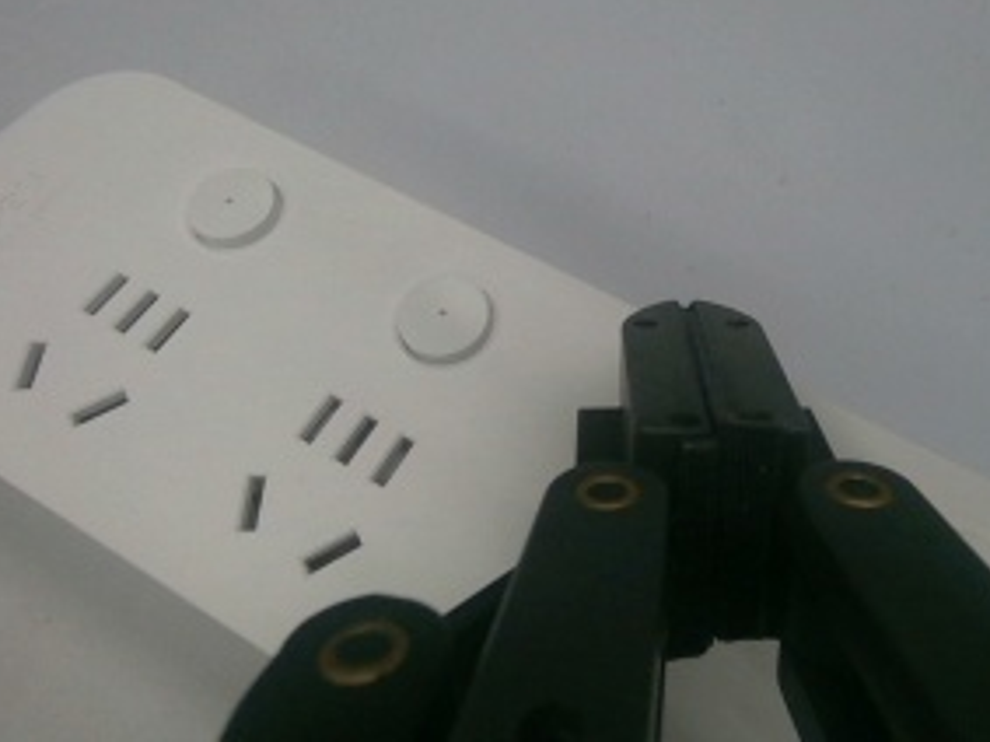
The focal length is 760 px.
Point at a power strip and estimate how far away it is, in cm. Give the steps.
Position in the image: (243, 358)
Endpoints: (100, 539), (341, 166)
Apparent span = sqrt((341 - 100)**2 + (539 - 166)**2) = 444 px
True span ~ 6.6 cm
Distance from the camera = focal length * true span / apparent span = 760 * 6.6 / 444 = 11.3 cm
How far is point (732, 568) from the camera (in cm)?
7.5
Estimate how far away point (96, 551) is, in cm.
12.8
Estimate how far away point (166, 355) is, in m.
0.11
